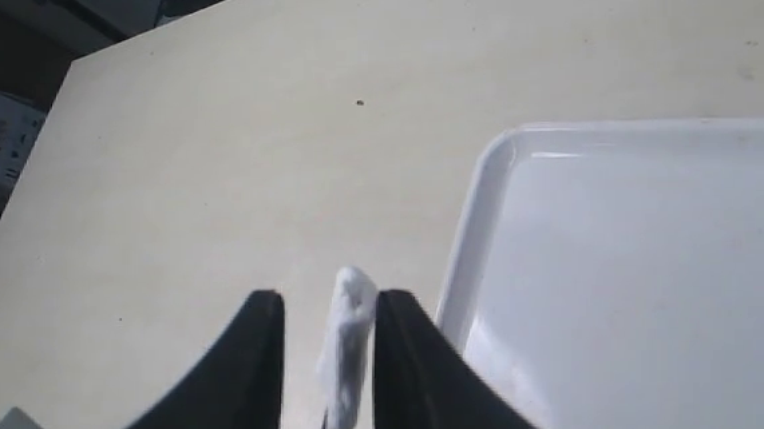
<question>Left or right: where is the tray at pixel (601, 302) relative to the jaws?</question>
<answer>For the tray at pixel (601, 302), it's right.</answer>
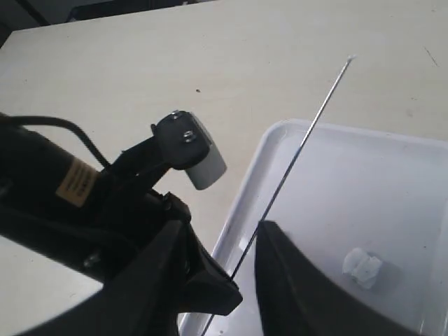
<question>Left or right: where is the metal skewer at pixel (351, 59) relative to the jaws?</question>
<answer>For the metal skewer at pixel (351, 59), it's right.</answer>
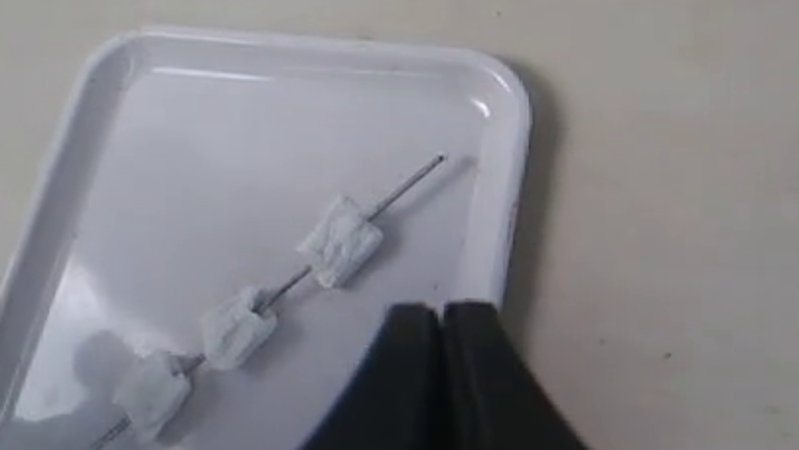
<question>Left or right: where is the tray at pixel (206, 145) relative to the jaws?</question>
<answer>For the tray at pixel (206, 145), it's left.</answer>
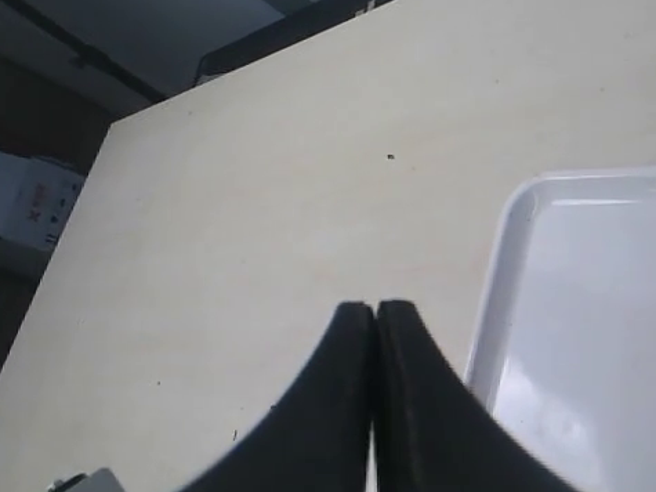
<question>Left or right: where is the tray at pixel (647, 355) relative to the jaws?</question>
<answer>For the tray at pixel (647, 355), it's right.</answer>
